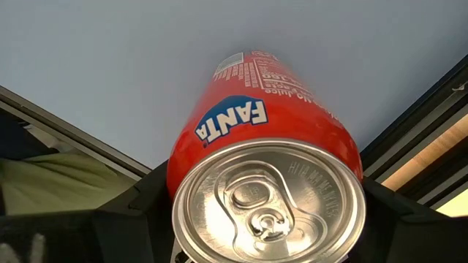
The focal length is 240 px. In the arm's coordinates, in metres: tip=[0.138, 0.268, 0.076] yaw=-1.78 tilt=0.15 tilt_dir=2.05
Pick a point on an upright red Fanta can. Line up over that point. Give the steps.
Upright red Fanta can: pixel (265, 175)
Spot straight below the gripper: (258, 172)
Gap right in the picture ≈ 0.002 m
Gap up in the picture ≈ 0.026 m
Picture right, in the arm's axes = (cos(yaw), sin(yaw)) = (cos(-1.78), sin(-1.78)) = (-0.208, -0.978)
Picture up, in the arm's axes = (-sin(yaw), cos(yaw)) = (0.978, -0.208)
Move = gap right × picture right + gap up × picture up = 0.002 × (-0.208, -0.978) + 0.026 × (0.978, -0.208) = (0.025, -0.007) m
New position = tip + move = (0.138, 0.268) + (0.025, -0.007) = (0.163, 0.261) m
Length of the move = √(0.025² + (-0.007)²) = 0.026 m
Lined up already (within 0.02 m)? 0.026 ≥ 0.02, so no
